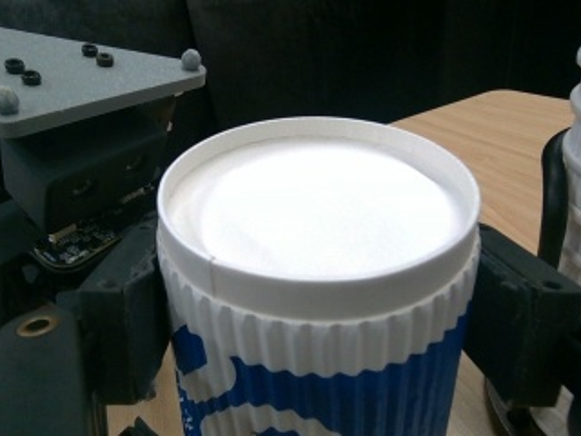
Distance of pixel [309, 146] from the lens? ~90 mm.
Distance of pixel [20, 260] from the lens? ~116 mm.
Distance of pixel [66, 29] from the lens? ~909 mm.
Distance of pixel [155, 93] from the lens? ~106 mm.
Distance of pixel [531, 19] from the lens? ~1293 mm.
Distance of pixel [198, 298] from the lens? ~62 mm.
